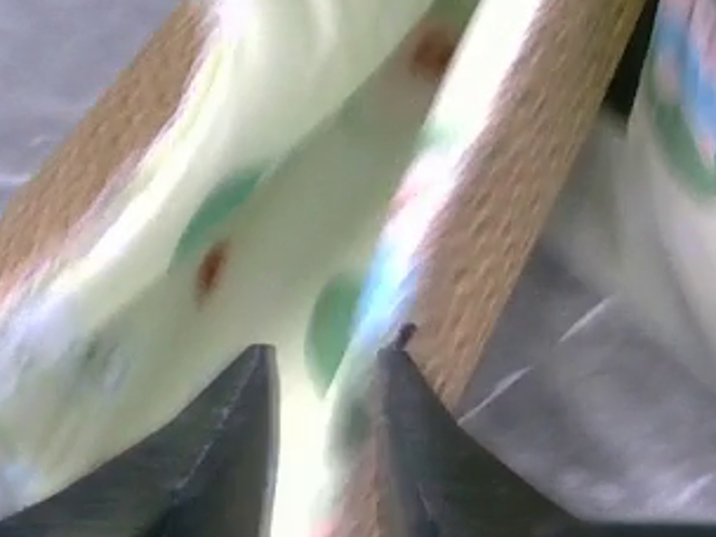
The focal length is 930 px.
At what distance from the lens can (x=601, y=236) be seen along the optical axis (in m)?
0.244

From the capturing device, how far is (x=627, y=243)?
24.0 centimetres

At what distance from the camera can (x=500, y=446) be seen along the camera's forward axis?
26.7 cm

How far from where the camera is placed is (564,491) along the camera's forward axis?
0.263 m

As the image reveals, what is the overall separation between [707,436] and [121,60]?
20.8cm

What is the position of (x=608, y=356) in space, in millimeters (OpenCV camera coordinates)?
(69, 24, 256)

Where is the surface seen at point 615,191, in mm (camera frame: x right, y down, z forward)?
(67, -20, 239)

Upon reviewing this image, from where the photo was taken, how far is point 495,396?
266 mm

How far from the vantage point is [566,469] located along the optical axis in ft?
0.859

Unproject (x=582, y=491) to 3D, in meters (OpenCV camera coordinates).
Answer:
(0.063, 0.062, 0.261)

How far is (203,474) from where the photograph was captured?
101 millimetres

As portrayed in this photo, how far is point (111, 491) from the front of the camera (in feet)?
0.287

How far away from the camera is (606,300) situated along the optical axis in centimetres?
25.6
